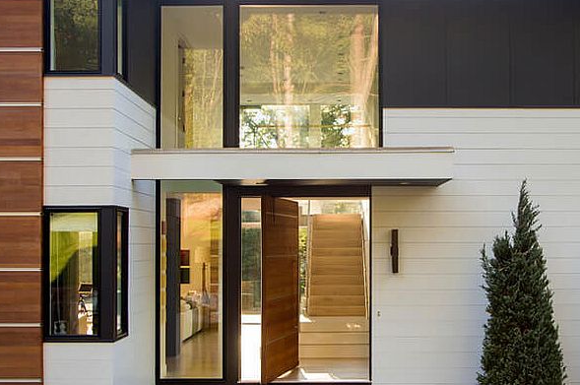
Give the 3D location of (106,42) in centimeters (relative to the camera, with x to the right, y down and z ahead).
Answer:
(-189, -155, 797)

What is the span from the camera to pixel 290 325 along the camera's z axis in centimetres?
1007

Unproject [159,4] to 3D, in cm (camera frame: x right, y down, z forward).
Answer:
(-170, -245, 997)

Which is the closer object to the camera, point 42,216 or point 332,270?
point 42,216

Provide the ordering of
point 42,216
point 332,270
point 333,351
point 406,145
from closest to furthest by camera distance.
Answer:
1. point 42,216
2. point 406,145
3. point 333,351
4. point 332,270

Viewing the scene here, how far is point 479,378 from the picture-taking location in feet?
27.4

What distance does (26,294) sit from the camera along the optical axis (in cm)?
781

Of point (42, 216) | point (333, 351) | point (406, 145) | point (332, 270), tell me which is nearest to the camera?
point (42, 216)

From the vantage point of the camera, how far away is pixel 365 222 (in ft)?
46.7

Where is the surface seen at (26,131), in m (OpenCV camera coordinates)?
(-2.72, -0.63, 7.97)

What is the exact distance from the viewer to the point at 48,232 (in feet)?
26.0

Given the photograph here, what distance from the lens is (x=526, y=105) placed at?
934cm

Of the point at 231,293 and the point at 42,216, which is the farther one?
the point at 231,293

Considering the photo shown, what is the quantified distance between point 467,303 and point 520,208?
5.04 feet

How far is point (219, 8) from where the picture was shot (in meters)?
9.97

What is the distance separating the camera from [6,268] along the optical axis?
7856 mm

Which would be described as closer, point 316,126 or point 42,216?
point 42,216

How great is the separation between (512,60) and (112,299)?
18.8 ft

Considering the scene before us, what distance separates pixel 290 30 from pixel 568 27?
3618 mm

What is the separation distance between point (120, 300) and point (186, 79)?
324 cm

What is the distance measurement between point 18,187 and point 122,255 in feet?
4.12

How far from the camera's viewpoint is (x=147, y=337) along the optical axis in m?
9.14

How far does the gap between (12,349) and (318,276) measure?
7426 mm
